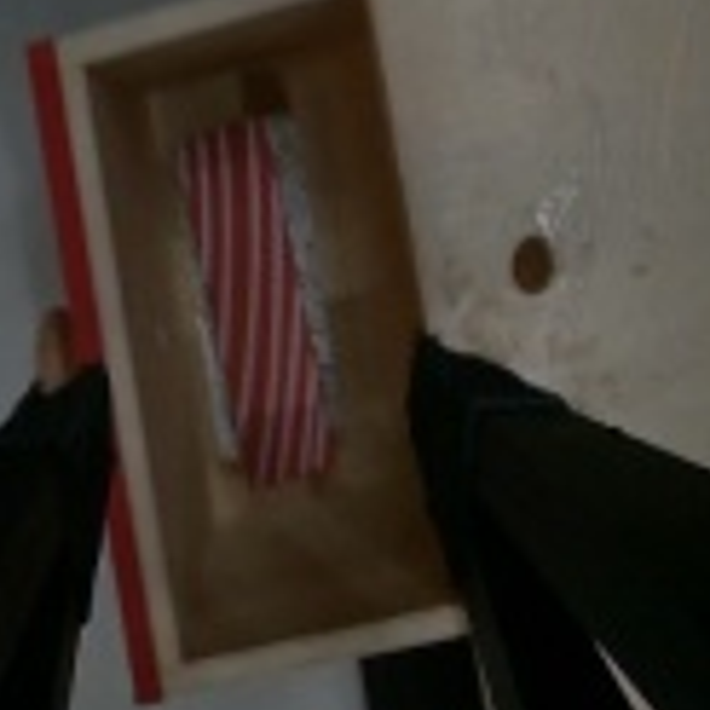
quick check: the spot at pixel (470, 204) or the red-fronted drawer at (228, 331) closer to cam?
spot at pixel (470, 204)
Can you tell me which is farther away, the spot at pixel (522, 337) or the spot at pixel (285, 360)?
spot at pixel (285, 360)
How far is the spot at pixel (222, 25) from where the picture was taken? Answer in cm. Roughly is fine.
20
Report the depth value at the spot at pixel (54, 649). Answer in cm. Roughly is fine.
11
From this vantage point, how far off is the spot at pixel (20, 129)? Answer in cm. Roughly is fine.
28
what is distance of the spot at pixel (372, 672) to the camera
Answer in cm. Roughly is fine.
30
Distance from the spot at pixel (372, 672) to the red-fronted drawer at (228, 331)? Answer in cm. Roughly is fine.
10
